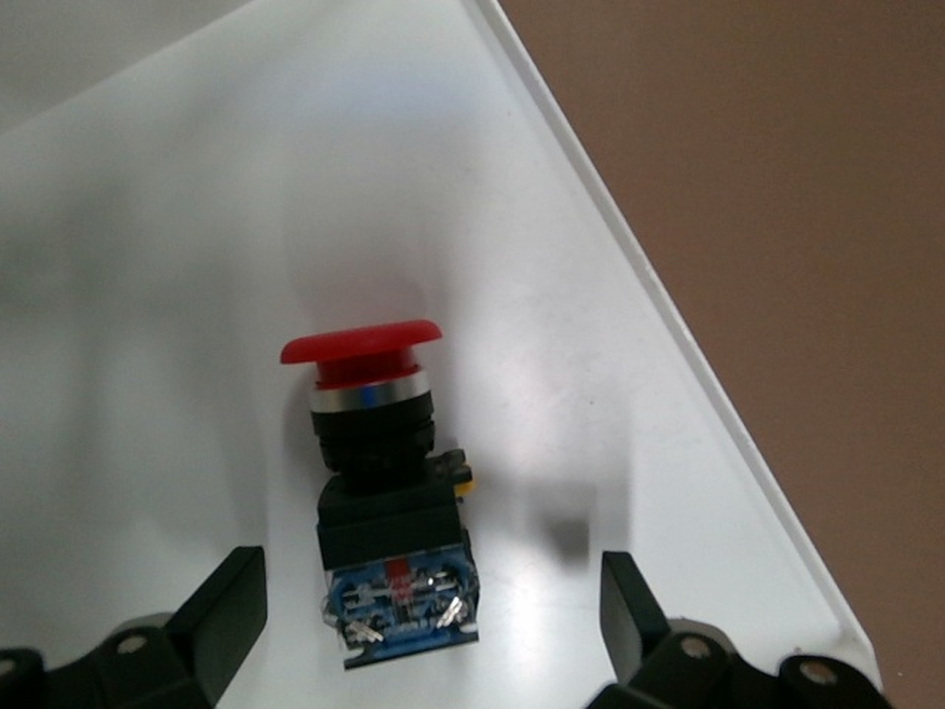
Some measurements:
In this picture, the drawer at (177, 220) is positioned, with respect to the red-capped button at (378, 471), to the left.
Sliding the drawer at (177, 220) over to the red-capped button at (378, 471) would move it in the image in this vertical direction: down.
